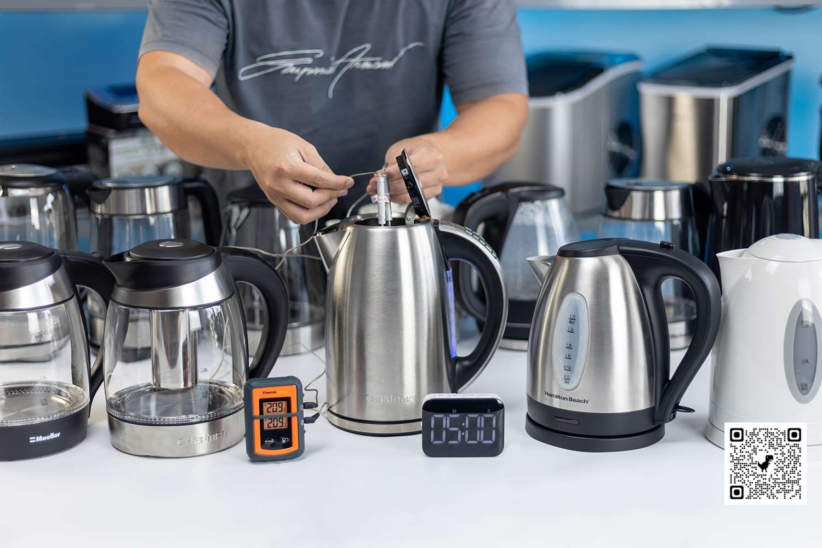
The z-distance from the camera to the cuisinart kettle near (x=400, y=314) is 5 feet.
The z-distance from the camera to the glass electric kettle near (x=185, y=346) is 5 feet.
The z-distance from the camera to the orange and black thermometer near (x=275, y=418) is 5 feet.
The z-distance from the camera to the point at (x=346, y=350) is 5 feet.
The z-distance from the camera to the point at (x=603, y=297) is 5 feet.
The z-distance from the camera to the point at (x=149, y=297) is 5 feet.
